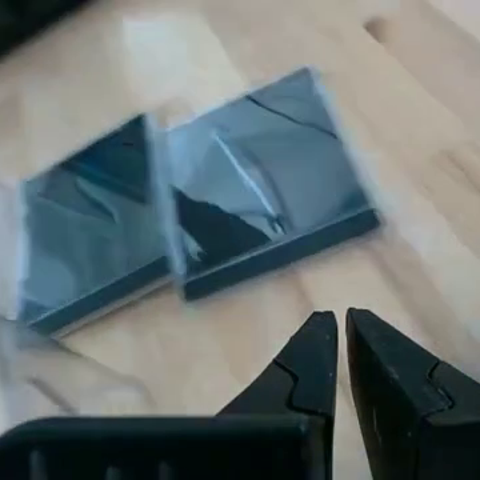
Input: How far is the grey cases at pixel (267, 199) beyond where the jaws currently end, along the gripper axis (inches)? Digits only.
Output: 6.5
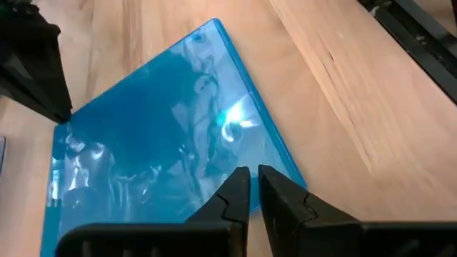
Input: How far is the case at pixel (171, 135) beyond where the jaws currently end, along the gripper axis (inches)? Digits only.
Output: 2.7
